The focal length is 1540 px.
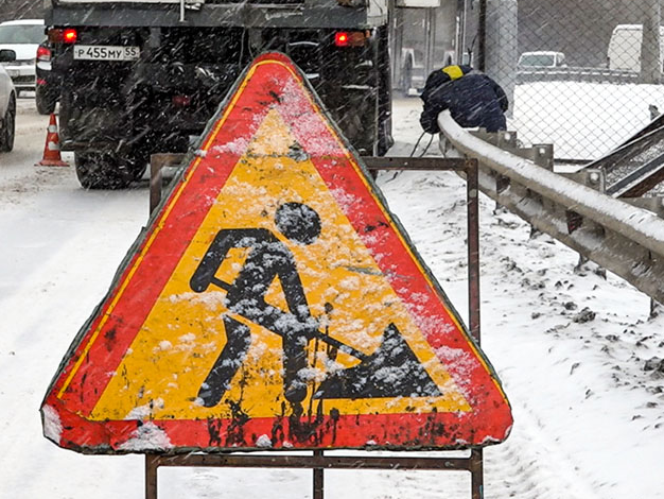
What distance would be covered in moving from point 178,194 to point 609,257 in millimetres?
3009

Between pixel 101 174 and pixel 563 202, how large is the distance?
8487mm

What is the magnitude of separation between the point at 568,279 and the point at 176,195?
5555 mm

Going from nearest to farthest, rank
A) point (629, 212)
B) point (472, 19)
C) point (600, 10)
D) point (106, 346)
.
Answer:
point (106, 346) < point (629, 212) < point (600, 10) < point (472, 19)

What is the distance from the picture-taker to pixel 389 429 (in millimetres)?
3413

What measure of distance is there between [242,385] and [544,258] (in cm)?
640

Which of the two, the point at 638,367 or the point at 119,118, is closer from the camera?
the point at 638,367

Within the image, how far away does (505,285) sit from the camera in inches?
343

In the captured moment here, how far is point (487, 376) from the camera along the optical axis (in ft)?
11.3

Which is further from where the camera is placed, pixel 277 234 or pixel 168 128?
pixel 168 128

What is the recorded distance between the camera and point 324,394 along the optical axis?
3404 mm

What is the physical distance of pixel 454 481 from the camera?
5.30 m

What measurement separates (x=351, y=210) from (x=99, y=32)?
10.3m

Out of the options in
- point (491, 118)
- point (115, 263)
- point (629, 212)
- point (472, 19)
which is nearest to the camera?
point (629, 212)

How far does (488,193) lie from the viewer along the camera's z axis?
872 cm

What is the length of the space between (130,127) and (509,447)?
8.39 meters

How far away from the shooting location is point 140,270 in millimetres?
3372

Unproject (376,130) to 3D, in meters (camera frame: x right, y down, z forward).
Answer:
(0.39, -1.05, 13.57)

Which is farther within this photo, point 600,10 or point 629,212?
point 600,10

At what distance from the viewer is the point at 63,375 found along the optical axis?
3.34 m

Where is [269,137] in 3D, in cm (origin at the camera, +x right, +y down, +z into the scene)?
(-14, -25, 350)

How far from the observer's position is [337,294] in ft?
11.2

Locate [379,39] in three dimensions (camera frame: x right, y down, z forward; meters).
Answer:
(0.44, -1.97, 14.51)
